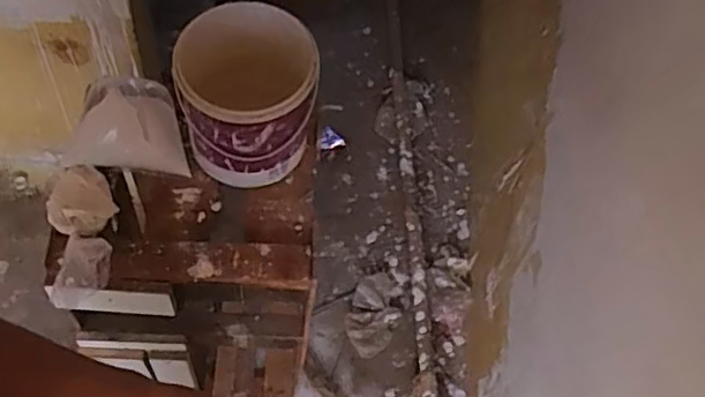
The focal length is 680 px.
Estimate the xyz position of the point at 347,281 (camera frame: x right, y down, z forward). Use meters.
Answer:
(-0.014, 0.188, 1.549)

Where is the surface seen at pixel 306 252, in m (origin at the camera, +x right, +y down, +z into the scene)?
(-0.065, 0.074, 0.934)

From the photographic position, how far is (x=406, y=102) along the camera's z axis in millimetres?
1845

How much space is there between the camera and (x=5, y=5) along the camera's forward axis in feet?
3.954

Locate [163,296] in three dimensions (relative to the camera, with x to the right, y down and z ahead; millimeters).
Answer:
(-260, 134, 908)

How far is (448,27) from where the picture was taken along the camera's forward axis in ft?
6.224

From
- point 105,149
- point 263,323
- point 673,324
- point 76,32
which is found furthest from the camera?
point 76,32

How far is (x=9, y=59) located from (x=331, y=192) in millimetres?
785

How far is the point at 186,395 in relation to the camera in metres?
0.419

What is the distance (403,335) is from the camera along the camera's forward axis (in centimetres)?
147.6

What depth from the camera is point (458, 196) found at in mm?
1712

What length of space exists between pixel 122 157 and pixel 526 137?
0.746m

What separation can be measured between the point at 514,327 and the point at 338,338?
446mm

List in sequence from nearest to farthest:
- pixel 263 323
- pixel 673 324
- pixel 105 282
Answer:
pixel 673 324 → pixel 105 282 → pixel 263 323

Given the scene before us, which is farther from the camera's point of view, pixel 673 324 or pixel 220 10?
pixel 220 10

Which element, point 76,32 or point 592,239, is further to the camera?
point 76,32

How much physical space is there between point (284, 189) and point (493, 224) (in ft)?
1.956

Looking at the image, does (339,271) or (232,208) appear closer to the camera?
(232,208)

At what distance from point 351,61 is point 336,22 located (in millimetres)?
137

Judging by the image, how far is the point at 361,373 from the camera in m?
1.462

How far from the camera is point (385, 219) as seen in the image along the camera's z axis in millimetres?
1650

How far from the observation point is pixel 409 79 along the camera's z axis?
1896mm

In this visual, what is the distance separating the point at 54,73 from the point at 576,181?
3.251 ft
